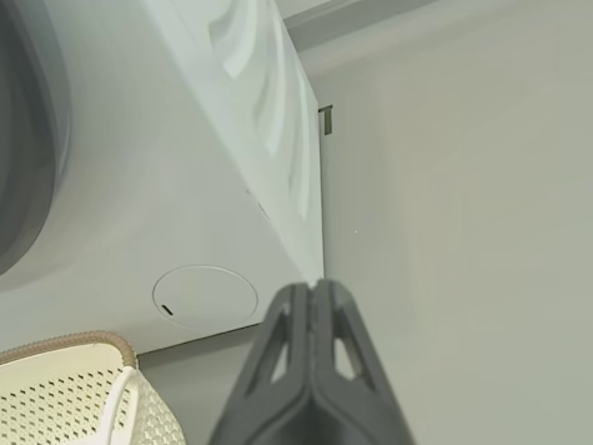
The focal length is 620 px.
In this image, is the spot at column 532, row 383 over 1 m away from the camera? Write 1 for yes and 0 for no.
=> 0
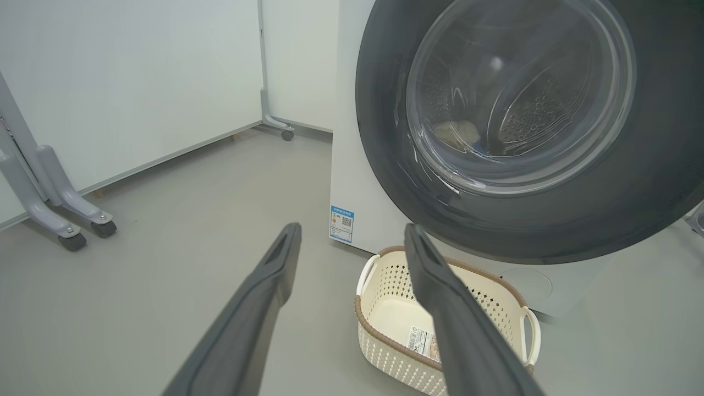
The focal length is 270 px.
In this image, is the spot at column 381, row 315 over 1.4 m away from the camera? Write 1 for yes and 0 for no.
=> 0
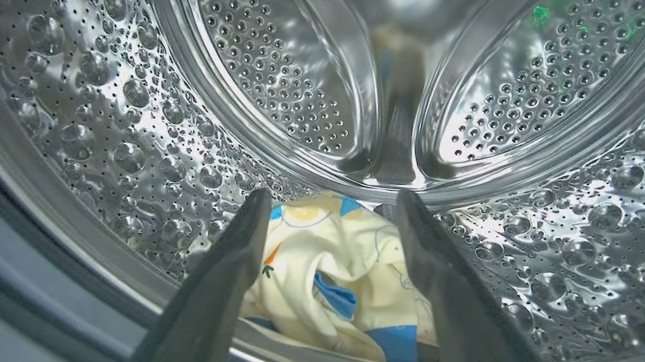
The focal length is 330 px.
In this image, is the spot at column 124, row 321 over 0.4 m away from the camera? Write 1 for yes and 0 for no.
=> 0
